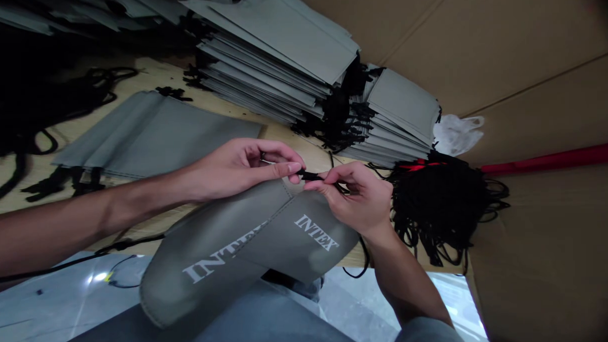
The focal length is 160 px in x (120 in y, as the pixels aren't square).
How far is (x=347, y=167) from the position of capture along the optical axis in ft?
0.55

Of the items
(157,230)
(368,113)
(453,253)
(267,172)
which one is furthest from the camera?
(453,253)

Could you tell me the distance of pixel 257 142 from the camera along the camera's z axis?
17.5 cm

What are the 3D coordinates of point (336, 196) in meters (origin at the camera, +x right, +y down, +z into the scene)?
(0.040, 0.041, 0.191)

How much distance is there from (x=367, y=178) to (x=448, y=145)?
501mm

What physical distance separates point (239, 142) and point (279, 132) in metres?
0.17

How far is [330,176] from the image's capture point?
0.18 m

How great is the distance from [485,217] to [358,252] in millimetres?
335

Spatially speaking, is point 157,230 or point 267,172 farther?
point 157,230

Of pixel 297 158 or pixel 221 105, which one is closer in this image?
pixel 297 158

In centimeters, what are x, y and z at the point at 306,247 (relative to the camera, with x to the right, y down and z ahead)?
(0.3, 14.7, 22.8)

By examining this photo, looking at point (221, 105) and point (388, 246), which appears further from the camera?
point (221, 105)

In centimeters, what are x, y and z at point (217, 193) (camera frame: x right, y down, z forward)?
(-8.0, 2.7, 14.7)

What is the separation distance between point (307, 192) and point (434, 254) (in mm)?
348

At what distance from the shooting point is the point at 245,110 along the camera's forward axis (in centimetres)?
31.6

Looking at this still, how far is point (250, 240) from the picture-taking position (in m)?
0.17

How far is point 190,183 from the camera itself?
0.471ft

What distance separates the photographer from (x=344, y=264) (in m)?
0.26

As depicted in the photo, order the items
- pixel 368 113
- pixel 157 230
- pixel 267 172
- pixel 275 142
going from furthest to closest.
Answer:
pixel 368 113, pixel 157 230, pixel 275 142, pixel 267 172

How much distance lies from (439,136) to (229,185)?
0.58 m

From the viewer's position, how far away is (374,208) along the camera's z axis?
167 millimetres

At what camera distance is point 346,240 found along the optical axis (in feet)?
0.81

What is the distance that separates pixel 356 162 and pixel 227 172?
12.8 cm
